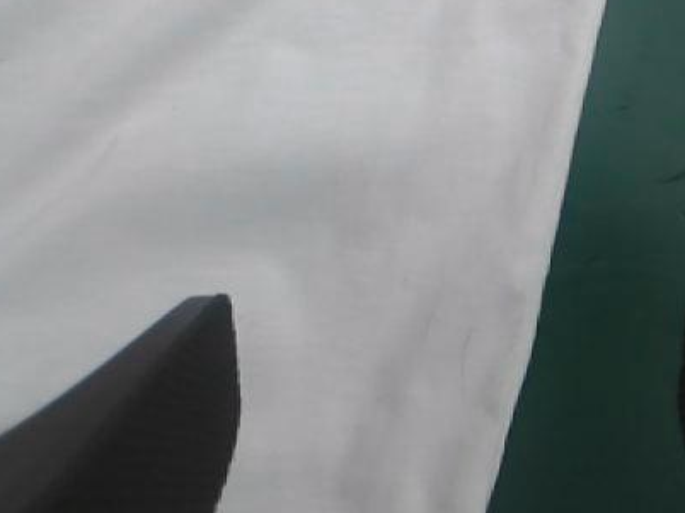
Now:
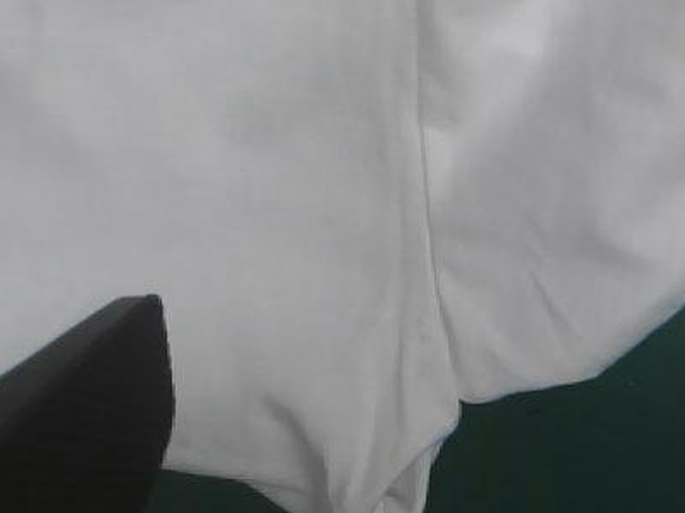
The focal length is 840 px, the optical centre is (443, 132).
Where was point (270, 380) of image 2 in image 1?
[338, 261]
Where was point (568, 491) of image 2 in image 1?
[641, 340]
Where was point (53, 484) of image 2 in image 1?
on the gripper
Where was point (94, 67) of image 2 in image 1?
out of view
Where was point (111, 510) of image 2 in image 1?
on the gripper
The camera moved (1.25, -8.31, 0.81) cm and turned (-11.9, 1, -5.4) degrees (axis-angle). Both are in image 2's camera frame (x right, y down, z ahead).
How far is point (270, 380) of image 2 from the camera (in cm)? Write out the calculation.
In image 1: (338, 261)
Lens distortion: small
With the camera's turn undone = (338, 261) rotated by (11.9, -1, 5.4) degrees = (321, 75)
Disparity in y = 75 - 380 = -305 px
Pixels from centre = 75 - 132 = -57 px
Depth = (focal length × move down - pixels from centre × move ahead) / disparity = (840 × (-8.31) - (-57) × 0.81) / (-305) = (-6980.4 - (-46.17)) / (-305) = -6934.23 / (-305) = 22.7 cm
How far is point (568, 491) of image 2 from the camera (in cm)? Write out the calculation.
In image 1: (641, 340)
Lens distortion: small
With the camera's turn undone = (641, 340) rotated by (11.9, -1, 5.4) degrees = (608, 178)
Disparity in y = 178 - 491 = -313 px
Pixels from centre = 178 - 132 = 46 px
Depth = (focal length × move down - pixels from centre × move ahead) / disparity = (840 × (-8.31) - 46 × 0.81) / (-313) = (-6980.4 - 37.26) / (-313) = -7017.66 / (-313) = 22.4 cm
